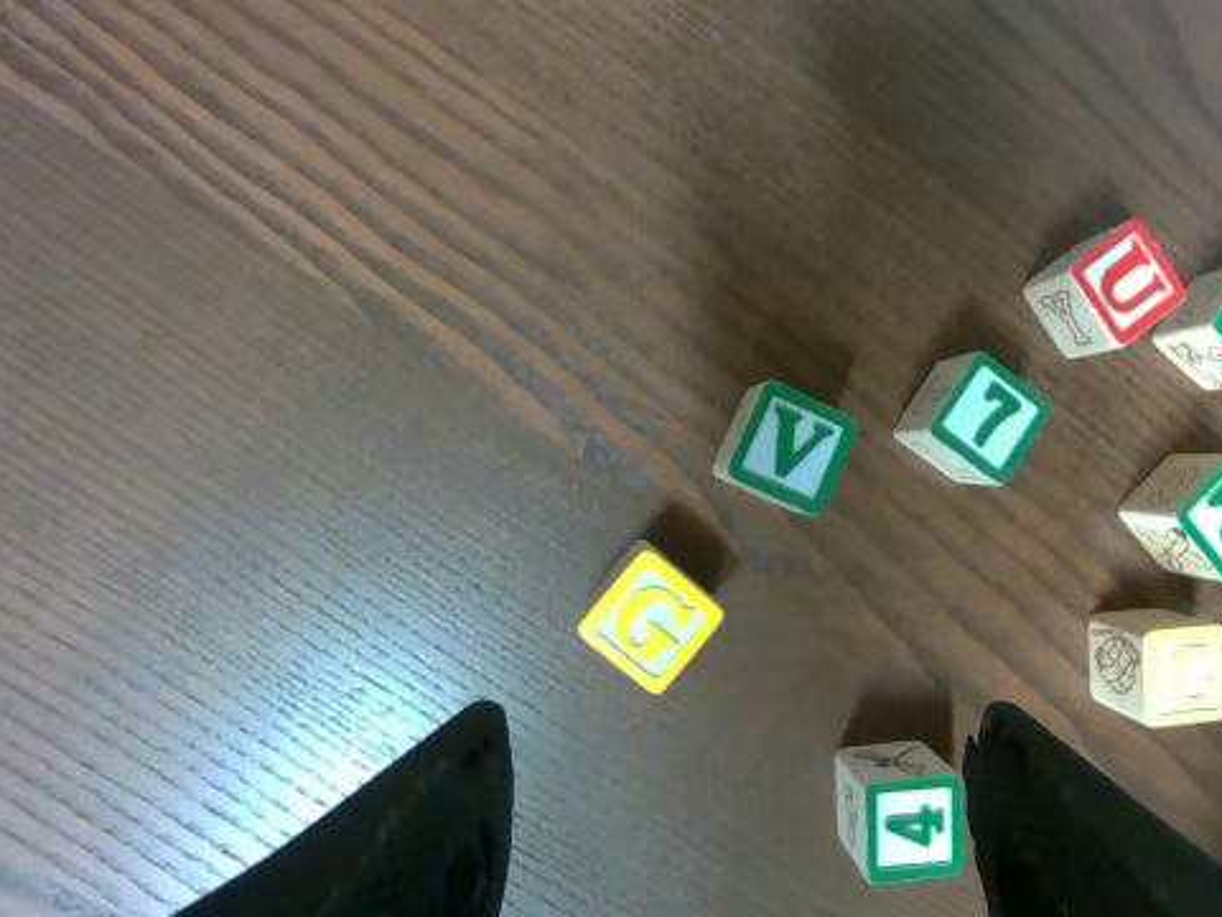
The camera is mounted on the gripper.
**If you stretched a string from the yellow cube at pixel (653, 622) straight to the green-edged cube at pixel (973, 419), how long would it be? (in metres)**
About 0.110 metres.

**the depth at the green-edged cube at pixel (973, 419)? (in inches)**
About 9.6 inches.

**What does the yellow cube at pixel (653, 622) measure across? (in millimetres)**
About 31 millimetres.

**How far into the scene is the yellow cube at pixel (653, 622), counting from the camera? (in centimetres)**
About 22.9 centimetres.

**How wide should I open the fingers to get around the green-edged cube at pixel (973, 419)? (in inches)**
About 1.5 inches.

